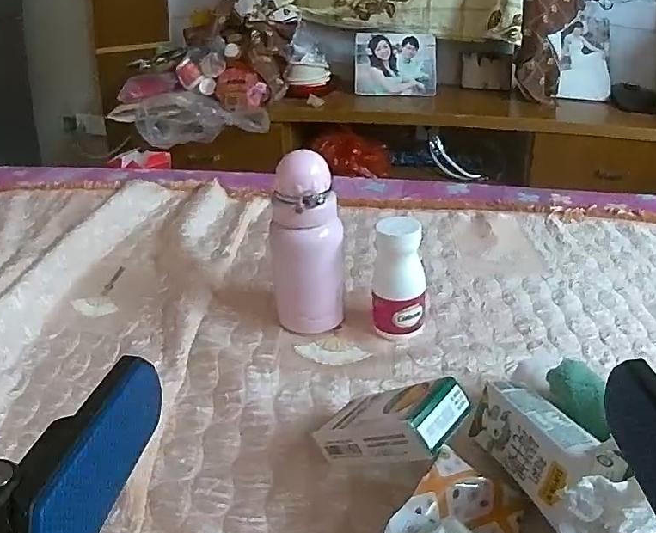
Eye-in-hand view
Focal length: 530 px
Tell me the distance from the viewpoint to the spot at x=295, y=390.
42.8 cm

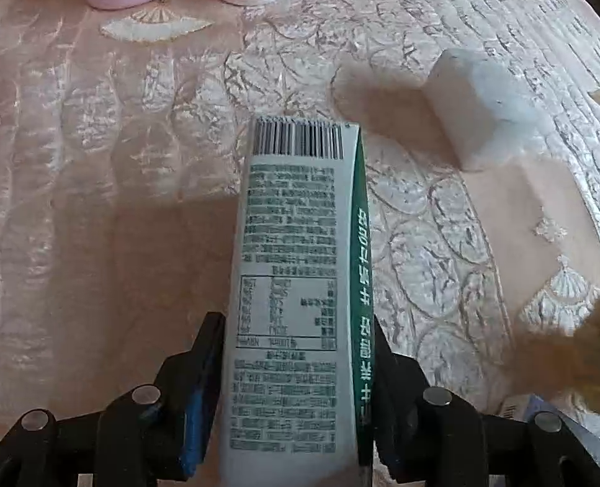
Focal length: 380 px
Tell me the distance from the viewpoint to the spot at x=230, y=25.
19.7 cm

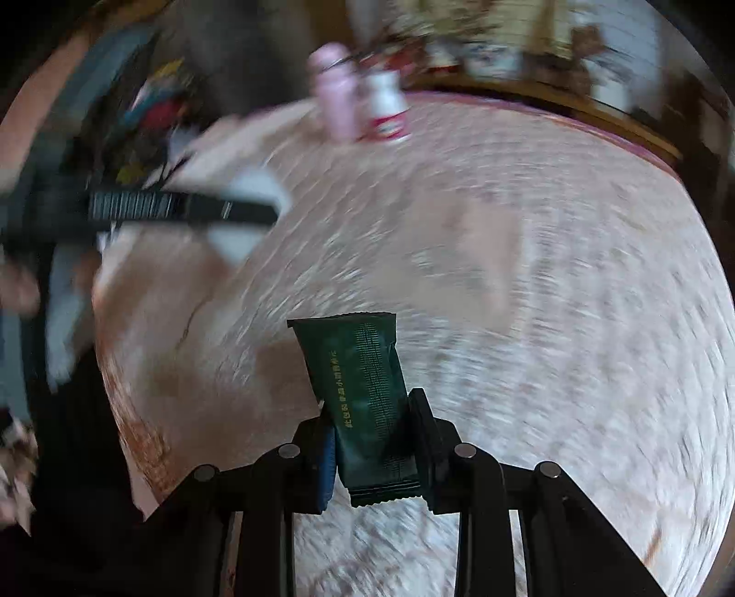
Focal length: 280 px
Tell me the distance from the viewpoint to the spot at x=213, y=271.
24.3 cm

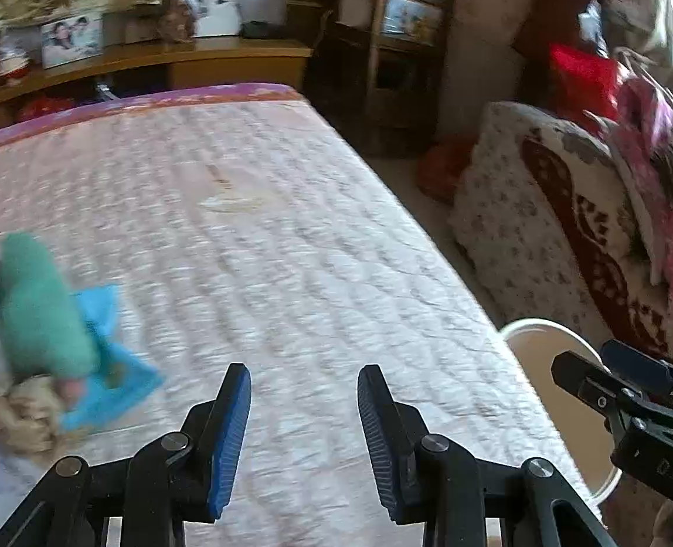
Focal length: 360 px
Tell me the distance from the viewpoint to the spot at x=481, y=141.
89.7 cm

